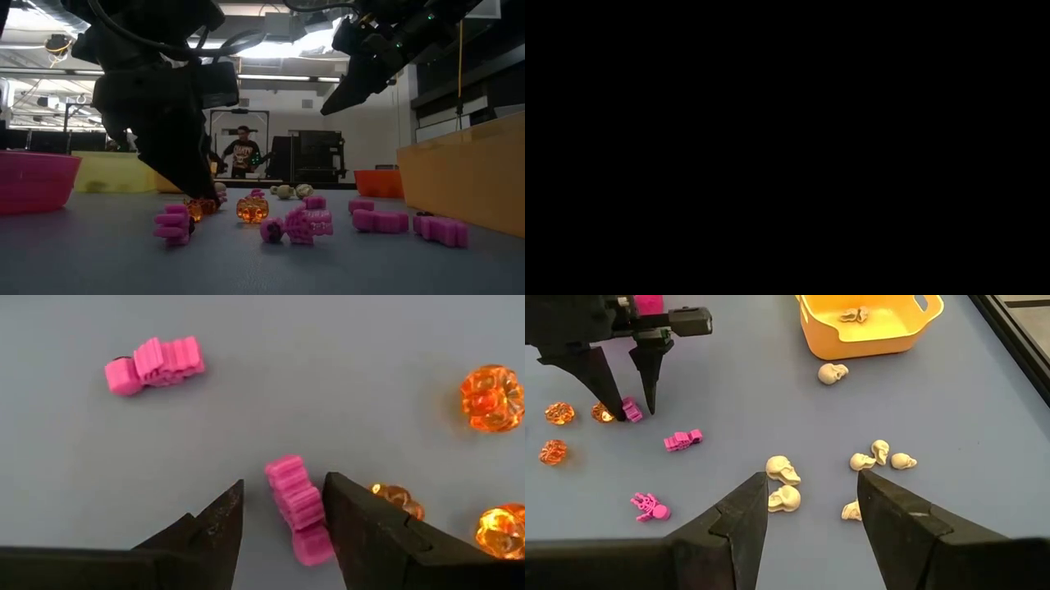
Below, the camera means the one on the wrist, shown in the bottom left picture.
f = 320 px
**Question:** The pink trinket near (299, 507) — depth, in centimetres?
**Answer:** Around 9.3cm

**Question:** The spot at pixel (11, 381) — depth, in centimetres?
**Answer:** Around 11.2cm

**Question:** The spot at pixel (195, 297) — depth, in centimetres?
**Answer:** Around 12.1cm

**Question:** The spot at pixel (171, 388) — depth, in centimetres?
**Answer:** Around 11.4cm

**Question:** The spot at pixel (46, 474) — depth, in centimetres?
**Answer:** Around 10.6cm

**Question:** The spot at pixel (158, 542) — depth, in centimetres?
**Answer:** Around 6.1cm

